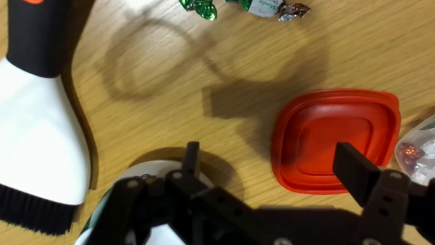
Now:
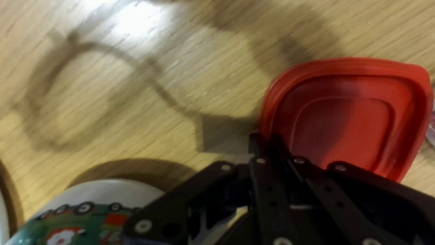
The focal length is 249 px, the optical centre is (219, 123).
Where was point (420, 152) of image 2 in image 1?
[390, 171]
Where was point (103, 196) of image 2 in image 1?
[168, 171]
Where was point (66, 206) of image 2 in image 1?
[148, 175]
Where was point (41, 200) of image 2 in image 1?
[113, 167]
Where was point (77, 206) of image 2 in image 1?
[154, 175]
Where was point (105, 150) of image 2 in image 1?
[165, 139]
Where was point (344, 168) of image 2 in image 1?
on the gripper
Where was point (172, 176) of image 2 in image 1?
[207, 163]
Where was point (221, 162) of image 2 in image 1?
on the gripper
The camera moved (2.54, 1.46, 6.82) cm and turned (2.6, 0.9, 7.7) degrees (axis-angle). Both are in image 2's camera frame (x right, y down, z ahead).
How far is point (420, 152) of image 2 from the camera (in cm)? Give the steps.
Match in image 1: (390, 171)
Lens distortion: small
With the camera's turn undone = (390, 171) rotated by (-2.6, -0.9, -7.7) degrees = (391, 159)
Shift in x = 391 - 420 = -29 px
Pixels from centre = 391 - 219 = 172 px
Depth = (focal length * move right - pixels from centre * move ahead) / shift = (249 * 2.54 - 172 * 6.82) / (-29) = (632.46 - 1173.04) / (-29) = -540.58 / (-29) = 18.6 cm
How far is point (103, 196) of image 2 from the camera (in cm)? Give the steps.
Match in image 1: (168, 171)
Lens distortion: small
With the camera's turn undone = (168, 171) rotated by (-2.6, -0.9, -7.7) degrees = (171, 190)
Shift in x = 171 - 103 = 68 px
Pixels from centre = 171 - 219 = -48 px
Depth = (focal length * move right - pixels from centre * move ahead) / shift = (249 * 2.54 - (-48) * 6.82) / 68 = (632.46 - (-327.36)) / 68 = 959.82 / 68 = 14.1 cm
